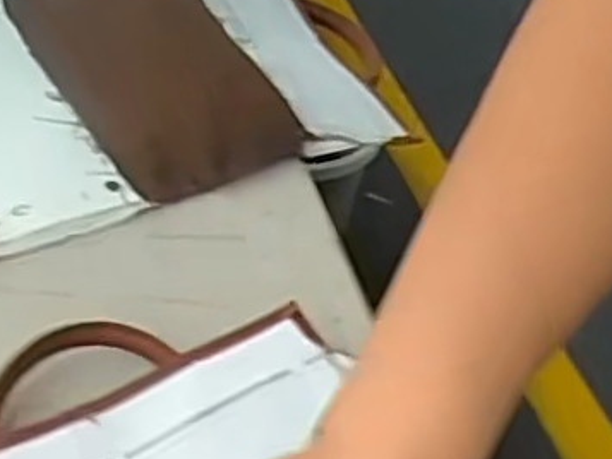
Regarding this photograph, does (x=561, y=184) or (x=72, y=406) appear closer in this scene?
(x=561, y=184)

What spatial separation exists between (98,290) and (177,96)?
16.4 cm

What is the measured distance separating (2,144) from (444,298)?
14.04 inches

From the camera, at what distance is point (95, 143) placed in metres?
0.64

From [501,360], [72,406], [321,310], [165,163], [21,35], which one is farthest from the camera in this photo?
[21,35]

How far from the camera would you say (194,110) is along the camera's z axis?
2.154 ft

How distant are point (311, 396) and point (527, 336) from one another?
0.17 meters

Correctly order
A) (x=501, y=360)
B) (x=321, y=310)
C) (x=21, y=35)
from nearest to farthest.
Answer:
(x=501, y=360) → (x=321, y=310) → (x=21, y=35)

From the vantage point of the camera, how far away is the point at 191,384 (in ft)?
1.61

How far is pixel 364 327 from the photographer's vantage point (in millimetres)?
559

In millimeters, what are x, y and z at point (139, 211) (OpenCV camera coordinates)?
(-93, -10, 597)

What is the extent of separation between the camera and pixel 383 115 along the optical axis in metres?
0.73

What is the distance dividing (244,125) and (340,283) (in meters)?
0.14

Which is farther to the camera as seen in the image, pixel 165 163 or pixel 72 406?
pixel 165 163

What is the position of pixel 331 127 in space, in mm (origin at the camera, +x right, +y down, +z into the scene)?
(16, -65, 689)

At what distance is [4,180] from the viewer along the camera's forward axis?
1.947ft

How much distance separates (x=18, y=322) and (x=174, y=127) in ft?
0.56

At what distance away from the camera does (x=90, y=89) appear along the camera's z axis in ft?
2.20

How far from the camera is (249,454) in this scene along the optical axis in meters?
0.48

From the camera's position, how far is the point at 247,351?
0.51 metres

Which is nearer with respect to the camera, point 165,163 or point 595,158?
point 595,158

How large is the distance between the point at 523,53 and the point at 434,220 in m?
0.06

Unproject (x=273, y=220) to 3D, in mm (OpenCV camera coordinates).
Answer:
(-18, -5, 605)
